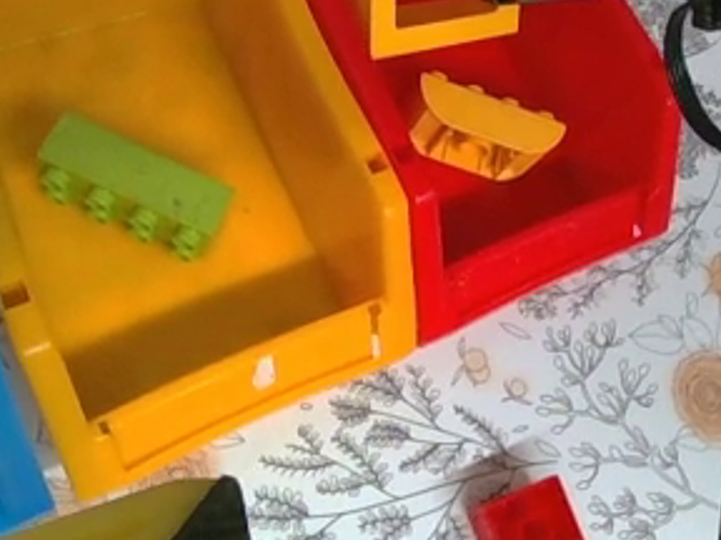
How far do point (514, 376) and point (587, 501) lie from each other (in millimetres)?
55

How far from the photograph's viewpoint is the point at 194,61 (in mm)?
391

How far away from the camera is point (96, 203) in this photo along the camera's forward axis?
1.129 feet

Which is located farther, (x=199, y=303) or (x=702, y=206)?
(x=702, y=206)

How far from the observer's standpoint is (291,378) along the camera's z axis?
1.085 feet

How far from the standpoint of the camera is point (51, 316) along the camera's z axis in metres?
0.350

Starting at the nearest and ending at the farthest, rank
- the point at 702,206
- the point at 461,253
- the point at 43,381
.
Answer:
the point at 43,381 < the point at 461,253 < the point at 702,206

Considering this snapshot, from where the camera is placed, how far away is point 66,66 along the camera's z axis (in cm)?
37.8

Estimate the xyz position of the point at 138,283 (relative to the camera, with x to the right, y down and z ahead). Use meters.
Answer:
(-0.078, 0.004, 0.361)

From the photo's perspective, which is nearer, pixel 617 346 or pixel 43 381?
pixel 43 381

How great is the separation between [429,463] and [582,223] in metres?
0.106

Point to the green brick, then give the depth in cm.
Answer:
(133, 186), 33.9 cm

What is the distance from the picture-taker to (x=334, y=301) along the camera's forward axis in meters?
0.376

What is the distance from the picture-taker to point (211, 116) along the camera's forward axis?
38.7cm

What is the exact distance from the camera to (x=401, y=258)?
0.323m

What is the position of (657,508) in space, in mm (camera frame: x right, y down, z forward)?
(118, 94, 387)

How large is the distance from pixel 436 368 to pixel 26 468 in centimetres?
16.1

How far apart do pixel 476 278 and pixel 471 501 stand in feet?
0.279
